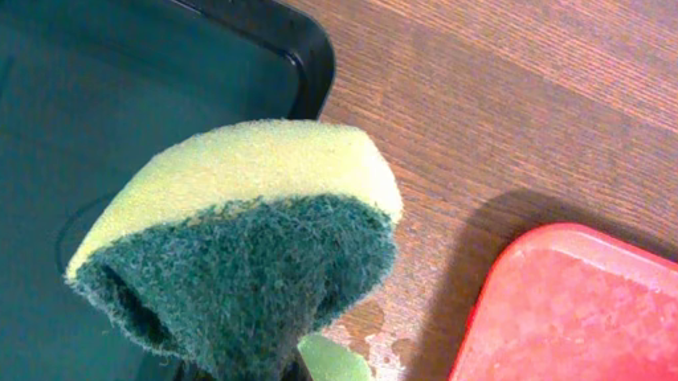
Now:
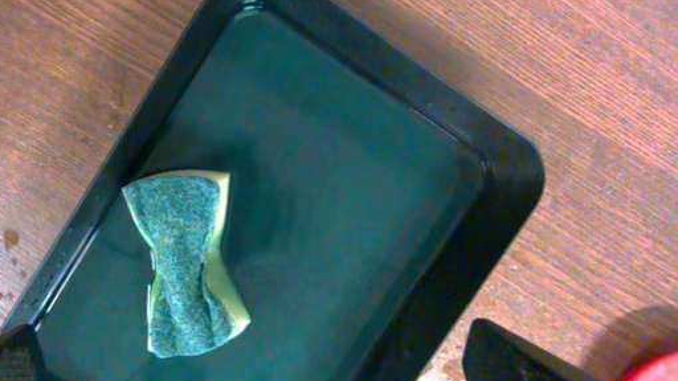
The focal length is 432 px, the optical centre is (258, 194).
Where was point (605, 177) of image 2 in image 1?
[432, 66]
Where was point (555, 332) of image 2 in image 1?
[415, 236]
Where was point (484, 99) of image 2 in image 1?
[287, 1]
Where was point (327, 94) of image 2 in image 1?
[116, 16]
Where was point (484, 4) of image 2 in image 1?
out of view
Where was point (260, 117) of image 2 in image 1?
[46, 50]
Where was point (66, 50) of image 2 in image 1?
out of view
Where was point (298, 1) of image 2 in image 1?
out of view
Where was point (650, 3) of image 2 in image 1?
out of view
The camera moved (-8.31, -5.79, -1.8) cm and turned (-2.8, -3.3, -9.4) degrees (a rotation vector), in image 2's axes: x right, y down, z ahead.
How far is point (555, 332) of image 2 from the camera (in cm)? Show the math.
Same point in image 1: (415, 236)
Lens distortion: small
Corrected for the turn = (415, 236) rotated by (2.8, 3.3, 9.4) degrees = (435, 243)
Parallax in x = 435 - 555 = -120 px
Pixels from centre = 435 - 258 = 177 px
Depth = (focal length * move right - pixels from centre * move ahead) / parallax = (432 * (-8.31) - 177 * (-1.8)) / (-120) = (-3589.92 - (-318.6)) / (-120) = -3271.32 / (-120) = 27.3 cm
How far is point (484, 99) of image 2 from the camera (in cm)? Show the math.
Same point in image 1: (287, 1)
Lens distortion: small
Corrected for the turn = (287, 1) rotated by (2.8, 3.3, 9.4) degrees = (347, -17)
Parallax in x = 347 - 484 = -137 px
Pixels from centre = 347 - 258 = 89 px
Depth = (focal length * move right - pixels from centre * move ahead) / parallax = (432 * (-8.31) - 89 * (-1.8)) / (-137) = (-3589.92 - (-160.2)) / (-137) = -3429.72 / (-137) = 25.0 cm
